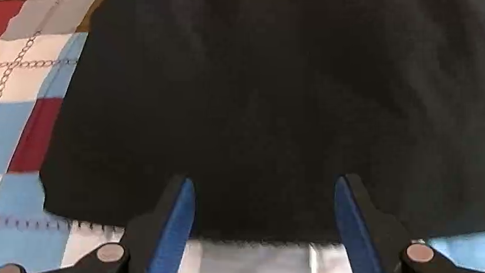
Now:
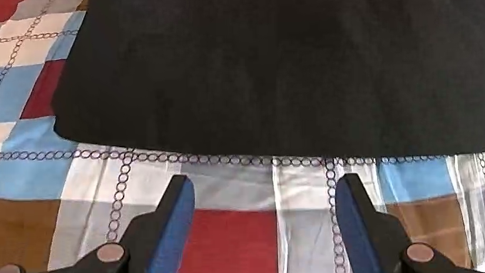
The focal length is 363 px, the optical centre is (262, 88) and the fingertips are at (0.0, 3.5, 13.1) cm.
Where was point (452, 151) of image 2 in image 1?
out of view
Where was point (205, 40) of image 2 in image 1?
[230, 77]
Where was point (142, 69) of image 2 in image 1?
[155, 114]
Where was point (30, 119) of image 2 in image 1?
[19, 173]
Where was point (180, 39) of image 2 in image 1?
[201, 75]
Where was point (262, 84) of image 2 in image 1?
[298, 135]
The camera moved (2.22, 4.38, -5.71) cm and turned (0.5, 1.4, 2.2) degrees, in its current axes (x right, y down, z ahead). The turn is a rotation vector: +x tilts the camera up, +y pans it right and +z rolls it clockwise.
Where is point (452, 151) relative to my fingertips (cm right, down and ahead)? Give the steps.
Match in image 1: out of view, so can't triangulate
Depth by eye ≈ 25.4 cm
Right of the camera ≈ 14.9 cm
Down from the camera ≈ 5.0 cm
From the fingertips = (right, down, depth) − fingertips = (14.9, 5.0, 25.4) − (0.0, 3.5, 13.1) = (14.9, 1.5, 12.3) cm
If I closed now, would that point be between the fingertips? no
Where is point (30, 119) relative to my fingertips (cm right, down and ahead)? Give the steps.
Match in image 1: (19, 173)
Lens distortion: too large to triangulate
Depth by eye ≈ 26.4 cm
Right of the camera ≈ -20.0 cm
Down from the camera ≈ 2.6 cm
From the fingertips = (right, down, depth) − fingertips = (-20.0, 2.6, 26.4) − (0.0, 3.5, 13.1) = (-20.0, -0.9, 13.3) cm
If I closed now, would that point be between the fingertips? no
